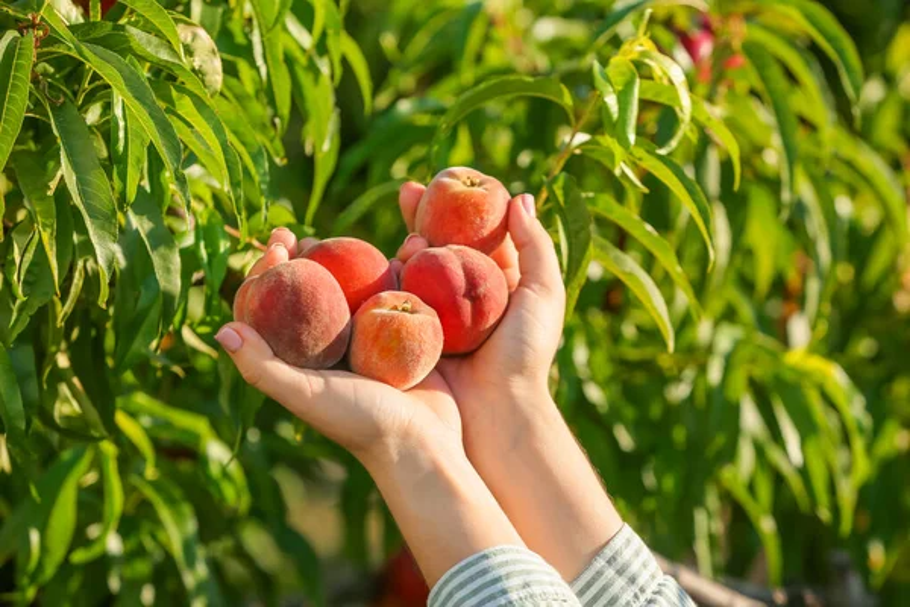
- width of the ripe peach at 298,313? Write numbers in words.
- Six centimetres.
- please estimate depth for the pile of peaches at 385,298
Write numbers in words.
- One hundred fifteen centimetres.
